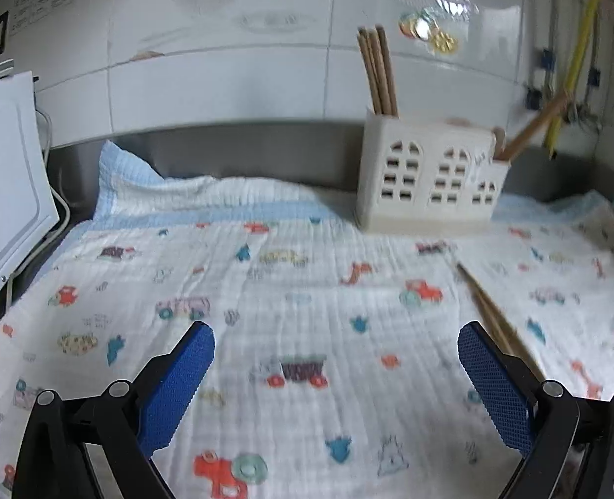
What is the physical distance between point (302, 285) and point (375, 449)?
0.535ft

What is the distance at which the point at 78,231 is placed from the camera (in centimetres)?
34.7

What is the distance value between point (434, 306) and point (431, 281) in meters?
0.036

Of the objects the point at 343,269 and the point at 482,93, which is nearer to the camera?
the point at 343,269

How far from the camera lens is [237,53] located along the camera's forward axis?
0.340 meters

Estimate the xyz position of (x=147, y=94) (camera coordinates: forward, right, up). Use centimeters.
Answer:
(35.4, -23.7, 21.9)

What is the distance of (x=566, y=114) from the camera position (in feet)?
1.285

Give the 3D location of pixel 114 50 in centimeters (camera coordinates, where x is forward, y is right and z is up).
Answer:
(30.5, -29.2, 28.1)

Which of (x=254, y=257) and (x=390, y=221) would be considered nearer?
(x=254, y=257)

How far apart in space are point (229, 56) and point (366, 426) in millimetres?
435

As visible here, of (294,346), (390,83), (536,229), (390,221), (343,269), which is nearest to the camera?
(294,346)

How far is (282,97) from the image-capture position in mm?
383

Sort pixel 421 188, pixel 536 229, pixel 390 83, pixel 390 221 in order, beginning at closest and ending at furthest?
1. pixel 390 83
2. pixel 421 188
3. pixel 390 221
4. pixel 536 229

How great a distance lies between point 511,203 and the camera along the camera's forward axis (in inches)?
17.87

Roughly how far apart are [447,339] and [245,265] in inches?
8.03

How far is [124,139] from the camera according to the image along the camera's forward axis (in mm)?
373

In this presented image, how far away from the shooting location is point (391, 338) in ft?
0.759

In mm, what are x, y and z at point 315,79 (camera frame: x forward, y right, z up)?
(371, 8, 234)

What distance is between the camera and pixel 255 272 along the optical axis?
0.976 ft

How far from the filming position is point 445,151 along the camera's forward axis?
29.9cm

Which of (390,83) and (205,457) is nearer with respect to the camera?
(205,457)

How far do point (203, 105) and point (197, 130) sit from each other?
38 millimetres

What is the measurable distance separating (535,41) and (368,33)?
40.4cm
